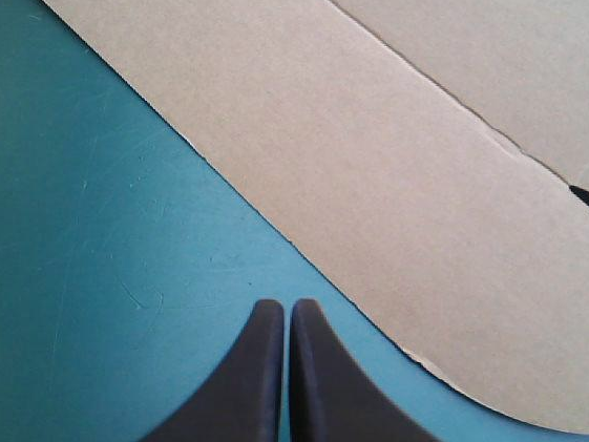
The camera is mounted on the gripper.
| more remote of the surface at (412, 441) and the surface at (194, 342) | The surface at (194, 342) |
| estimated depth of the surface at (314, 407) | 7.8 cm |
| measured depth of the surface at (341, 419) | 7.4 cm |
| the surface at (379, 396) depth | 8.2 cm |
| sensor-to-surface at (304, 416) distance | 8.0 cm |
